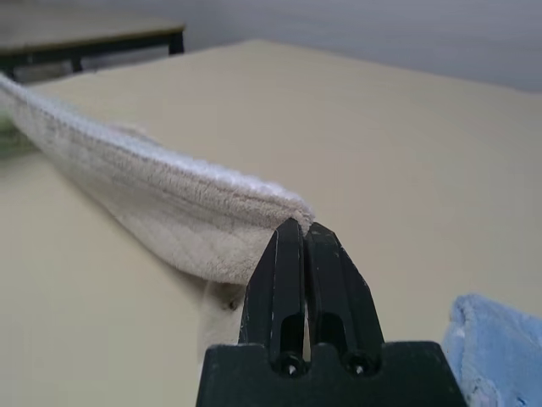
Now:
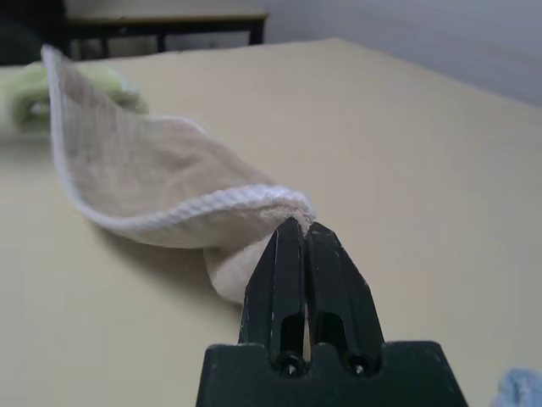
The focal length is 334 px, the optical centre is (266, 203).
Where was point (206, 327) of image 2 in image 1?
[164, 328]
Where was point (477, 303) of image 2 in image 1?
[420, 249]
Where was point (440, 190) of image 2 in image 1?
[372, 158]
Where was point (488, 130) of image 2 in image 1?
[405, 99]
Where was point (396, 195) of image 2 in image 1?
[333, 169]
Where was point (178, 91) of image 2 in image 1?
[100, 109]
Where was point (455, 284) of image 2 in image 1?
[398, 237]
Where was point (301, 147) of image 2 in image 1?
[236, 141]
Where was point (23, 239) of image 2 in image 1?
out of view
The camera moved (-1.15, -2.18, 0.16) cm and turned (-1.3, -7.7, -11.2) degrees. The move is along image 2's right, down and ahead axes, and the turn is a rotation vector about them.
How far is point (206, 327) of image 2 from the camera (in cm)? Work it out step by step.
Same point in image 1: (164, 328)
Lens distortion: small
Corrected for the turn = (164, 328) rotated by (1.3, 7.7, 11.2) degrees = (191, 298)
Parallax in y = 298 - 327 = -29 px
Pixels from centre = 298 - 203 = 95 px
Depth = (focal length · move down - pixels from centre · move ahead) / parallax = (334 · (-2.18) - 95 · 0.16) / (-29) = (-728.12 - 15.2) / (-29) = -743.32 / (-29) = 25.6 cm
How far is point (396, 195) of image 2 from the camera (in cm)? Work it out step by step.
Same point in image 1: (333, 169)
Lens distortion: small
Corrected for the turn = (333, 169) rotated by (1.3, 7.7, 11.2) degrees = (388, 179)
Parallax in y = 179 - 195 = -16 px
Pixels from centre = 179 - 203 = -24 px
Depth = (focal length · move down - pixels from centre · move ahead) / parallax = (334 · (-2.18) - (-24) · 0.16) / (-16) = (-728.12 - (-3.84)) / (-16) = -724.28 / (-16) = 45.3 cm
